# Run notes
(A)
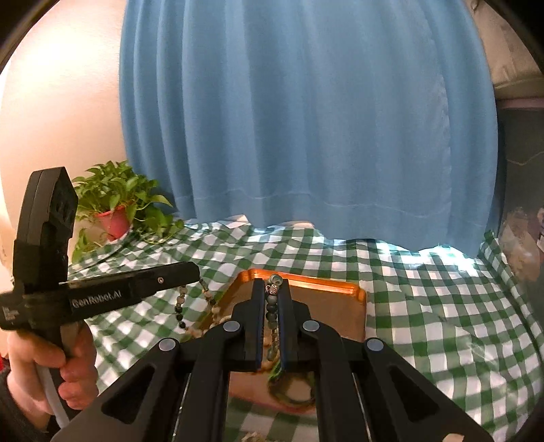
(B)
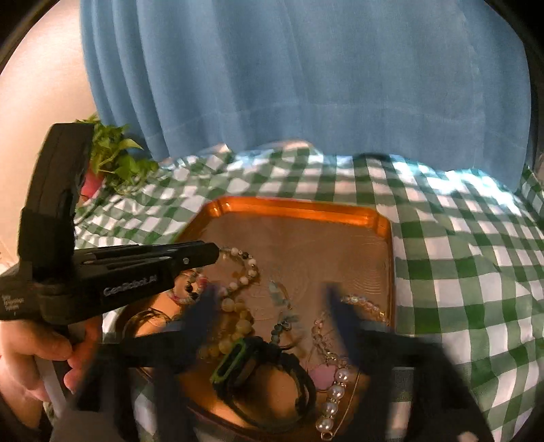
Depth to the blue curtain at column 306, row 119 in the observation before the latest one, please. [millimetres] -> 455
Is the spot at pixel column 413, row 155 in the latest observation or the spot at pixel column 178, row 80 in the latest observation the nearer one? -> spot at pixel column 413, row 155 in the latest observation
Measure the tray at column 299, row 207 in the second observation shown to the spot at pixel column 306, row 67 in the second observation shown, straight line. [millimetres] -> 254
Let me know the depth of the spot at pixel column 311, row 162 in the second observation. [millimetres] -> 392
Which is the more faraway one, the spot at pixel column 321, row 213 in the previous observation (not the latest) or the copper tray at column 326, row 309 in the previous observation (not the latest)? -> spot at pixel column 321, row 213 in the previous observation (not the latest)
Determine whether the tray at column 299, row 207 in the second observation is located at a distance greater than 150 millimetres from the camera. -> yes
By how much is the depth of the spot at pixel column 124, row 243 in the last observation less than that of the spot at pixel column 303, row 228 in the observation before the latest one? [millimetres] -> 320
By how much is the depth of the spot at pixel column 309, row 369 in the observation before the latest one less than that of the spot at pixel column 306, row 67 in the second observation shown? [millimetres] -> 215
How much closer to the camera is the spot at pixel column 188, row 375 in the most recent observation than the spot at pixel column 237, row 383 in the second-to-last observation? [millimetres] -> 86
